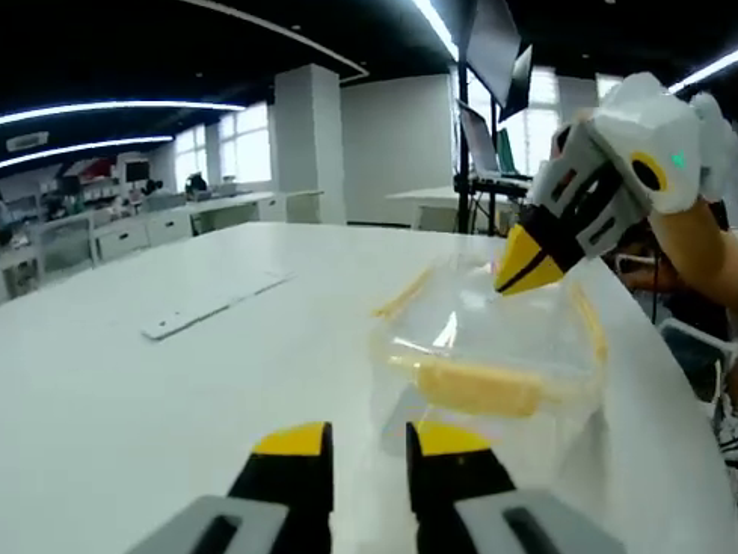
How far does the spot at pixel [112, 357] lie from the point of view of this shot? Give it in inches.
Approx. 10.6 in.
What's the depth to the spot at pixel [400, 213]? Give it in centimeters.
Approx. 516.6 cm.
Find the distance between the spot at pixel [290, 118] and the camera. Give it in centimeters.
Approx. 415.2 cm.
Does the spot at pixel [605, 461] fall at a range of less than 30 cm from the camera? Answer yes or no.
Yes.
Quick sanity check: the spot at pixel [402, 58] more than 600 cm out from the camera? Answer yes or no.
No.
